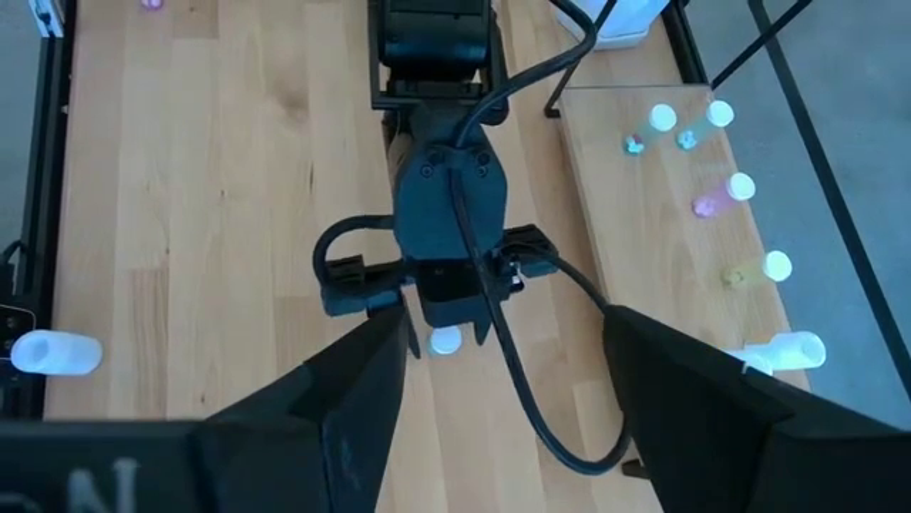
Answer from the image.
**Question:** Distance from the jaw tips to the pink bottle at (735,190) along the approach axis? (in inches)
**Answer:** About 13.4 in

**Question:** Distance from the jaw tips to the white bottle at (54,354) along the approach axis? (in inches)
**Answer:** About 8.1 in

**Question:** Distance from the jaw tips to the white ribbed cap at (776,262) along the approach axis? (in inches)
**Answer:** About 11.7 in

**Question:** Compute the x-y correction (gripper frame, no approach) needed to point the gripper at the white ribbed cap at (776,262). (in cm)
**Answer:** Right by 28.8 cm, down by 10.4 cm

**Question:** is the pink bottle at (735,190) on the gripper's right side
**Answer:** Yes

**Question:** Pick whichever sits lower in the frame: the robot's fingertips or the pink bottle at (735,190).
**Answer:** The robot's fingertips

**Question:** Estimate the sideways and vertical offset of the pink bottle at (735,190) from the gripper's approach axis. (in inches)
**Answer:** Right by 10.3 in, down by 1.8 in

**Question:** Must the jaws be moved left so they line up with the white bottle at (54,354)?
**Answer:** Yes

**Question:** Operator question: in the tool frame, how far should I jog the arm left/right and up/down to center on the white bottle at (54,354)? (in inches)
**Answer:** Left by 12.6 in, down by 5.7 in

